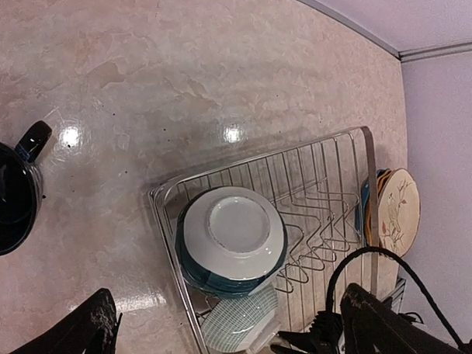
> Panning which way, left or right, would bring the glossy navy mug through the centre of the view before it exits?
Left.
> From the viewpoint of someone looking back toward the camera, is the glossy navy mug on their right or left?
Right.
